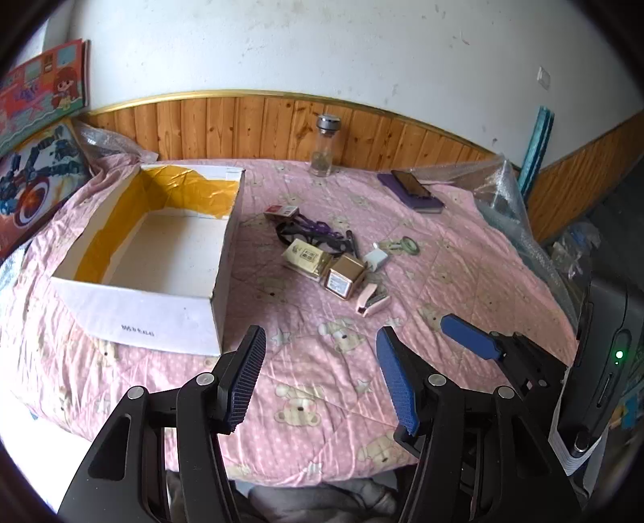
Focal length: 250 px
Question: How far does the camera sit from the surface at (344, 67), in mm?
Answer: 559 millimeters

Question: Give the depth of the surface at (436, 106) relative to the camera. In mm, please.
Answer: 654 millimeters

Question: Find the depth of the surface at (182, 92). In mm, please.
Answer: 534 millimeters

Question: How far into the scene is the surface at (392, 354), counting from the camera, in mm?
Answer: 92 millimeters

Question: the depth at the surface at (273, 145), in mm?
Answer: 719 millimeters

